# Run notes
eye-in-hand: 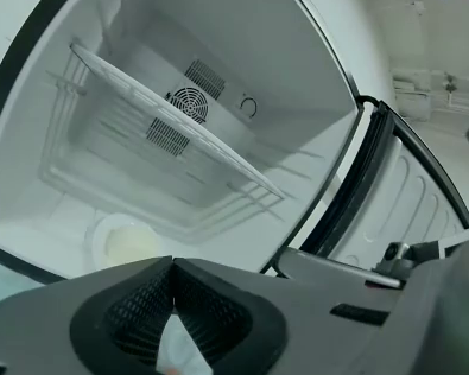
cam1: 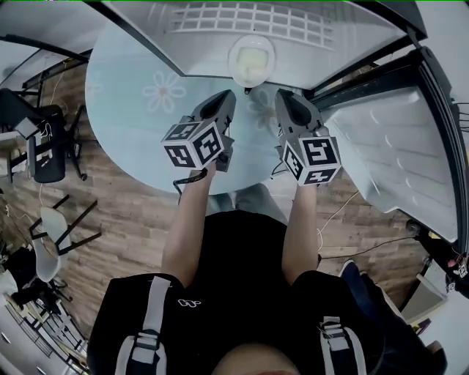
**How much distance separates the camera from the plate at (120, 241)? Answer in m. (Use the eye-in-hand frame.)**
0.213

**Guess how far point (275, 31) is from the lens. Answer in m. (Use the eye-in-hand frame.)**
0.207

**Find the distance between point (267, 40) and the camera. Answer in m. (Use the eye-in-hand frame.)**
0.231

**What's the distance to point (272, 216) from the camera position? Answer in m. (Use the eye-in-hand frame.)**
0.323

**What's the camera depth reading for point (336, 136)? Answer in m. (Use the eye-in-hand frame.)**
0.299

